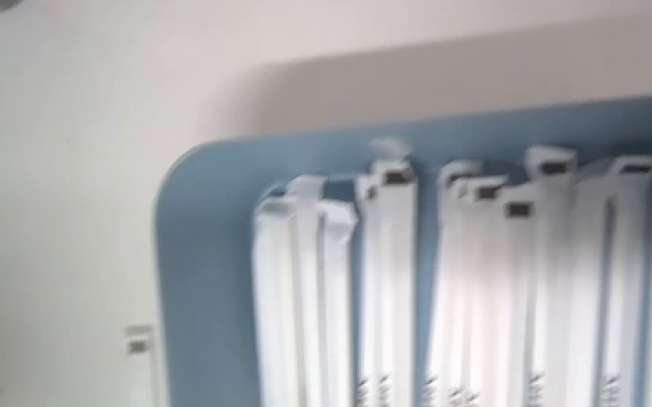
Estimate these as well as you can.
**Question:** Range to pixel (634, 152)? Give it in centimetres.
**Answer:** 13.5 cm

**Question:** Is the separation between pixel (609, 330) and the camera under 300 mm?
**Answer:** yes

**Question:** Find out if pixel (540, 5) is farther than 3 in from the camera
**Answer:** yes

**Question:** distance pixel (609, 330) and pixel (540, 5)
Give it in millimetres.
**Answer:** 107 mm

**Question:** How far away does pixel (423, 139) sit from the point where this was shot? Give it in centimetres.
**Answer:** 15.1 cm

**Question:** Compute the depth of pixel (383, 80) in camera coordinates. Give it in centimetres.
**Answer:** 17.6 cm

